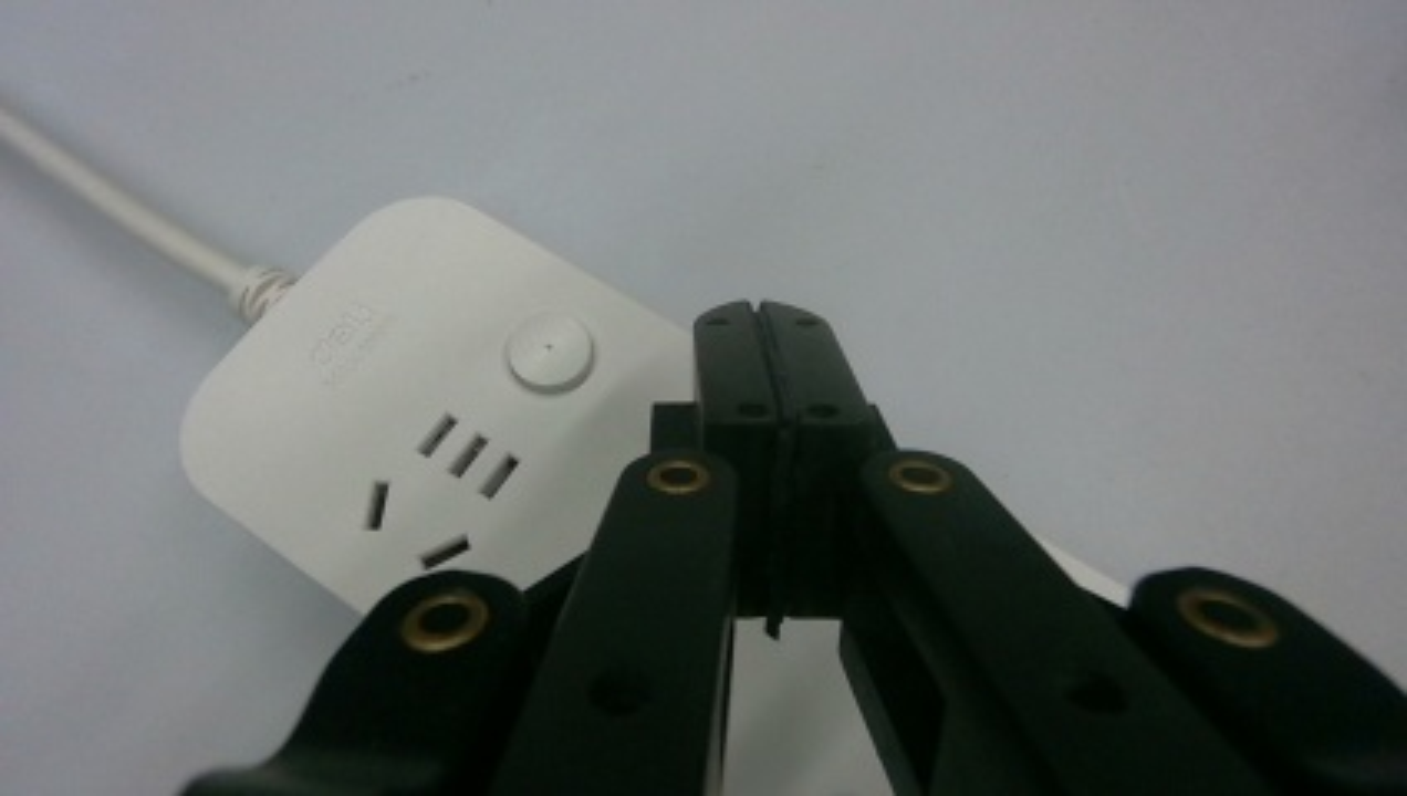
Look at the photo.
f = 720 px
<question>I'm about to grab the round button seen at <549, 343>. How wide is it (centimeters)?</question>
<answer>1.5 cm</answer>
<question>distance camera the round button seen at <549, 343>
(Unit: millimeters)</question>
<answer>125 mm</answer>
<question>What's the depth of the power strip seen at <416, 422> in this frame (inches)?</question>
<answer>4.7 in</answer>
